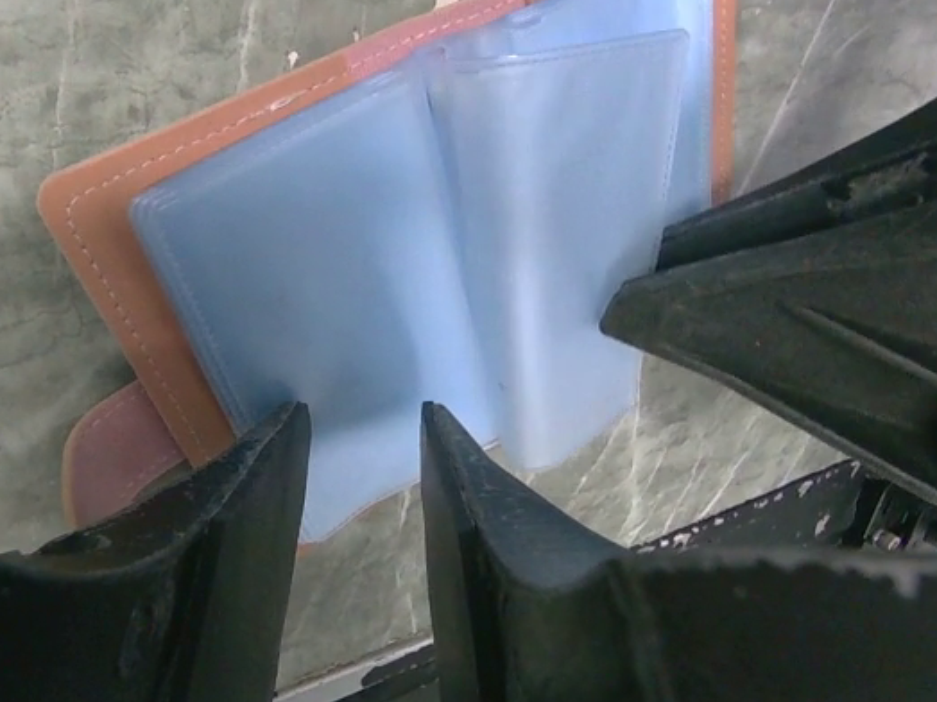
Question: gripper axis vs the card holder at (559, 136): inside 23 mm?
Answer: No

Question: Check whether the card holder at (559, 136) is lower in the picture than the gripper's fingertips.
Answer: No

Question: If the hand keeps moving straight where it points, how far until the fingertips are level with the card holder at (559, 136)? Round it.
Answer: 0.04 m

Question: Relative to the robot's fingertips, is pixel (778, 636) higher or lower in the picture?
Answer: Lower

